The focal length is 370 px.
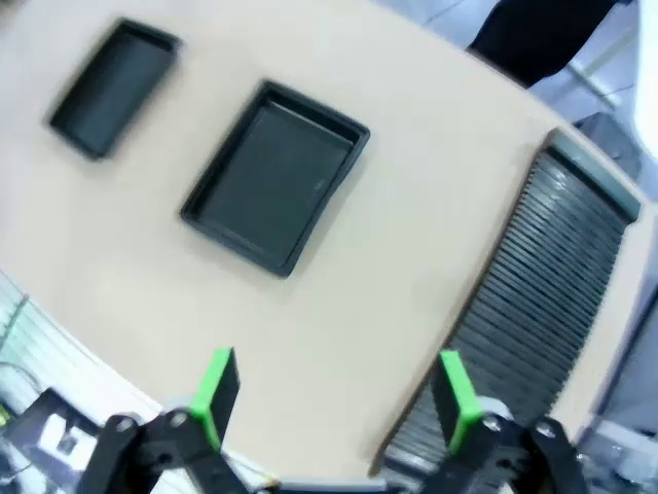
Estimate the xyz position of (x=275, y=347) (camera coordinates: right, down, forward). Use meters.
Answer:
(-0.060, 0.100, 0.394)

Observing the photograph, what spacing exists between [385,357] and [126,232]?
337 millimetres

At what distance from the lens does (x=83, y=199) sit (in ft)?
1.292

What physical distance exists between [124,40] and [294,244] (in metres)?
0.395

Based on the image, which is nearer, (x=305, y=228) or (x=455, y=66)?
(x=305, y=228)

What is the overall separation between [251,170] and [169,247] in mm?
130

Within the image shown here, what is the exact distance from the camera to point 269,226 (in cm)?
39.9

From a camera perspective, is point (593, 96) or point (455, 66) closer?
point (455, 66)

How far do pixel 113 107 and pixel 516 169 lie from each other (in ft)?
1.749

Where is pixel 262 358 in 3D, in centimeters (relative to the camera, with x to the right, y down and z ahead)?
(-7.4, 11.4, 39.3)

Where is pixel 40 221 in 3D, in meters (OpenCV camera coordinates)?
(-0.395, -0.047, 0.389)

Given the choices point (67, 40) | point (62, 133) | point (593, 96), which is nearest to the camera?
point (62, 133)

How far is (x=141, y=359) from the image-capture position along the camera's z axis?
386mm

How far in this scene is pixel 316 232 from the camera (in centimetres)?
40.3

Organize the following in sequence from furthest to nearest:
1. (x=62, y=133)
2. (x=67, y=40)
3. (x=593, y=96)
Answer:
(x=593, y=96)
(x=67, y=40)
(x=62, y=133)

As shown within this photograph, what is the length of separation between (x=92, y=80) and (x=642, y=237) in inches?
33.56

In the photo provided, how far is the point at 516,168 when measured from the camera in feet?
1.369

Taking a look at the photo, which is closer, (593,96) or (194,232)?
(194,232)

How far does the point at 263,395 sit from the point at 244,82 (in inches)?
14.70

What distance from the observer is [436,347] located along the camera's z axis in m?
0.399

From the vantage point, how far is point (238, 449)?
38.5 cm

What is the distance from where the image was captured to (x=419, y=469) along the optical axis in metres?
0.356

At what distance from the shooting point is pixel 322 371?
394 millimetres
